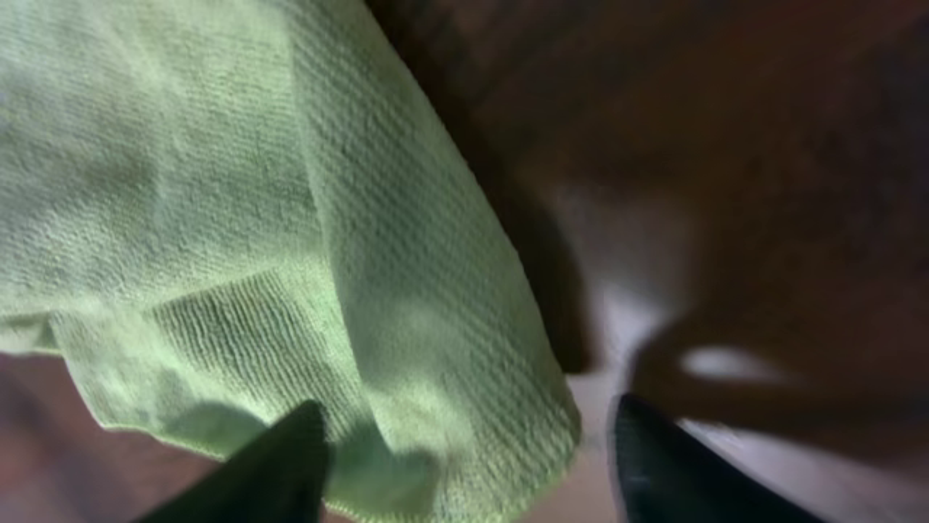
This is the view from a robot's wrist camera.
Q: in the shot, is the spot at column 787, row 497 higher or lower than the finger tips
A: Lower
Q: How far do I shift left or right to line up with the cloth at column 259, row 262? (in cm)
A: 5.7 to the left
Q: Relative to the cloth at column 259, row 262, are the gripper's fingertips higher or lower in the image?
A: Lower
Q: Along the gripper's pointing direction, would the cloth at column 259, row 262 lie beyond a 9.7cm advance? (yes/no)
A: No
